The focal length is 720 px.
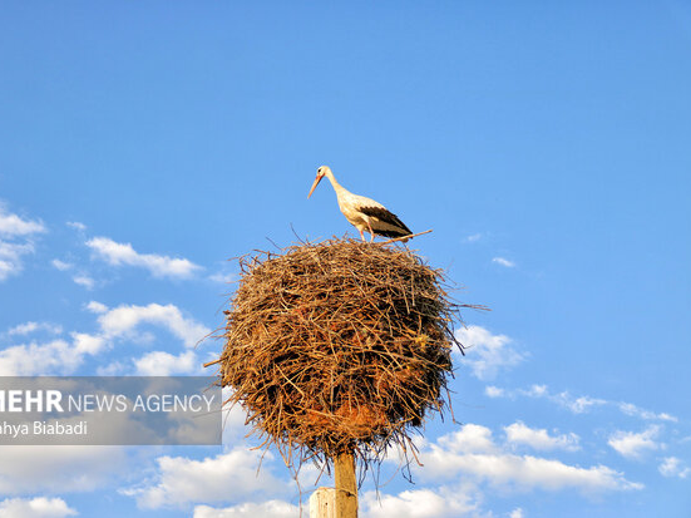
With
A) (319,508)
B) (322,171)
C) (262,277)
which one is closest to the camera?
(319,508)

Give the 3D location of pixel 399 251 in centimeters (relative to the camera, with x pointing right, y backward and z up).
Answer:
(62, -831, 9)

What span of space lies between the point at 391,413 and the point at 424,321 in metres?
1.06

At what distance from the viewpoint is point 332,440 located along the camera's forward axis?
7261 mm

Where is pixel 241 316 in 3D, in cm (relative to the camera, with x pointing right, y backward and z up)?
(-115, -798, -64)

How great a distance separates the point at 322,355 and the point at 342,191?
445cm

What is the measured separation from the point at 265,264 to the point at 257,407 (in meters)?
1.63

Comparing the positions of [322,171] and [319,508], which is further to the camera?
[322,171]

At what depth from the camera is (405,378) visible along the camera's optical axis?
731 centimetres

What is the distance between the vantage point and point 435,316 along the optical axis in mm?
7926

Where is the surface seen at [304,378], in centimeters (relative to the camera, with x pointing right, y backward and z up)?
(-42, -735, -121)

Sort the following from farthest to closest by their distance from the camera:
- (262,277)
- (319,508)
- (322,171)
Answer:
(322,171), (262,277), (319,508)

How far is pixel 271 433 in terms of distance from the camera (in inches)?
293

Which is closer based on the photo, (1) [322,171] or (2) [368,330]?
(2) [368,330]

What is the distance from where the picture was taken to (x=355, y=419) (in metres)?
7.16

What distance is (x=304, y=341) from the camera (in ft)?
23.9

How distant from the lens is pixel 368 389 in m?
7.20

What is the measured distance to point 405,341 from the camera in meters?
7.39

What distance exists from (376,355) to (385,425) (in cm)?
71

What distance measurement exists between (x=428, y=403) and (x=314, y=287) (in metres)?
1.71

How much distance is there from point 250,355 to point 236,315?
2.25ft

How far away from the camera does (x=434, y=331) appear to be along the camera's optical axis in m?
7.84
